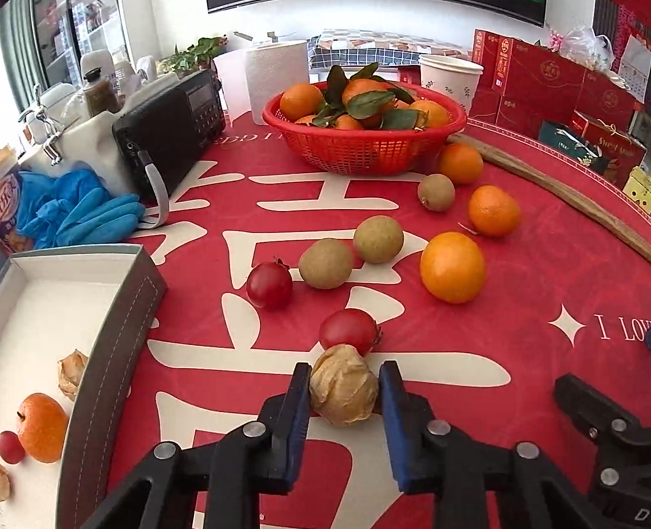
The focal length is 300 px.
the surface at <573, 430> camera depth ... 9.0 centimetres
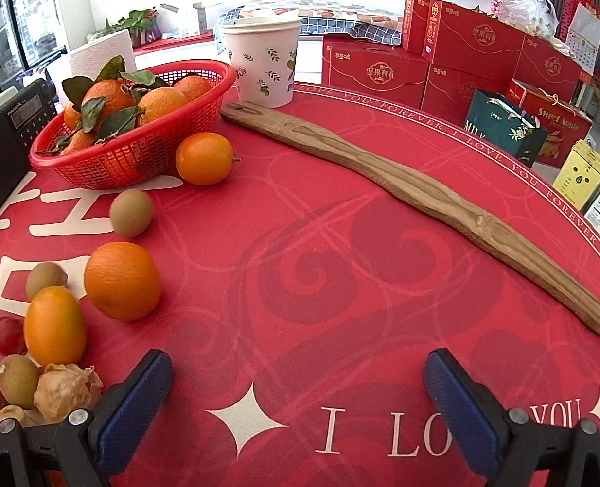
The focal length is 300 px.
the surface at <147, 325> camera depth ... 12.0 centimetres
